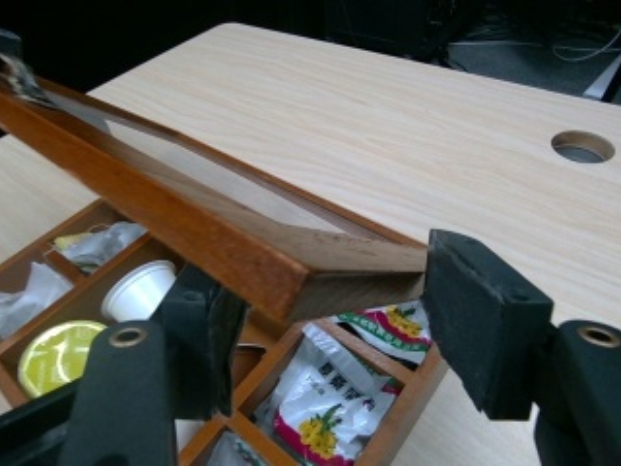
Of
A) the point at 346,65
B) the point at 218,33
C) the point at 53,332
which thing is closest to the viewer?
the point at 53,332

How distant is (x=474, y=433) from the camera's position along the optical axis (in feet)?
0.741

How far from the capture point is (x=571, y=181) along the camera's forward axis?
13.86 inches

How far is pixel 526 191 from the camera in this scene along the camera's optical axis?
349 millimetres

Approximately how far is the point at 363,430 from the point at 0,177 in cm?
44.6

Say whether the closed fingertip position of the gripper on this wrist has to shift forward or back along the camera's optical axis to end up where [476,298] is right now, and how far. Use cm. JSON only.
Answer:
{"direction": "back", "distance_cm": 3.6}

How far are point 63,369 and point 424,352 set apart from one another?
19.4 cm

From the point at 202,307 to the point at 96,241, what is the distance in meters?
0.239

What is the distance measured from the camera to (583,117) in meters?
0.412

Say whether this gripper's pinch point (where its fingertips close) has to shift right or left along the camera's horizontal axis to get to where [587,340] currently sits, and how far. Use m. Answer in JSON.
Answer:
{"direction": "right", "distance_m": 0.037}

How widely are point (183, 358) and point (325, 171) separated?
0.326m

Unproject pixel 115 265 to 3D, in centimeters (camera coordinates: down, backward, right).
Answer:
(2.0, -26.2, -12.3)

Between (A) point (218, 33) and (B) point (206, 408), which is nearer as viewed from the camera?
(B) point (206, 408)

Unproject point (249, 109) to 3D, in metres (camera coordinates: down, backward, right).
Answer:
(-0.140, -0.476, -0.070)

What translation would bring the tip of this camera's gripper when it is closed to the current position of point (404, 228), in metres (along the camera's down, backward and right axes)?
(-0.010, -0.218, 0.068)

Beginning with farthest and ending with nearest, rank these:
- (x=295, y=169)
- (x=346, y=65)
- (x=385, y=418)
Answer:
(x=346, y=65) → (x=295, y=169) → (x=385, y=418)

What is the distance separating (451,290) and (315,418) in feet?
0.442

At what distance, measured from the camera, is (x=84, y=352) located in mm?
239

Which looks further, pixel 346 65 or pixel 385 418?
pixel 346 65

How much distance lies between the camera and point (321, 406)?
19.9cm

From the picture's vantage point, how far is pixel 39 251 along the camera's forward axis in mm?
280

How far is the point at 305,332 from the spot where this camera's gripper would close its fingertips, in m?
0.110

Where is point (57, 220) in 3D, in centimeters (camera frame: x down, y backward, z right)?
(-1.1, -37.3, -22.9)

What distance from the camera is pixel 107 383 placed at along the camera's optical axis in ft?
0.183

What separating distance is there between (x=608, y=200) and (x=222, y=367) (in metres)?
0.361

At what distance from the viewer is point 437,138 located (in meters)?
0.408

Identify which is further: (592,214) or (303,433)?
(592,214)
